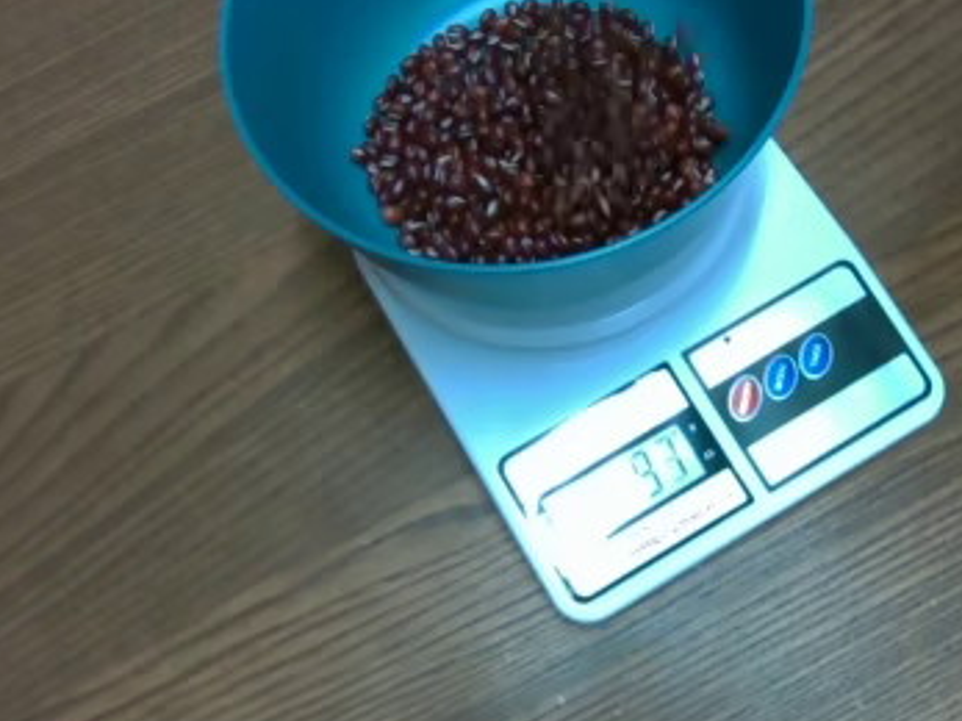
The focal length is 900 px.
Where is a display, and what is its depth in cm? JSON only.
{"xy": [652, 472], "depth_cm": 30.2}
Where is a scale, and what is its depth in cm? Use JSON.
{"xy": [663, 417], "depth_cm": 30.5}
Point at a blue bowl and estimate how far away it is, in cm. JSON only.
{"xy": [325, 23], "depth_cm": 29.1}
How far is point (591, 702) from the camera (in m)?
0.302
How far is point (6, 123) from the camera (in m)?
0.380
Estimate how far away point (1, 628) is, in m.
0.322
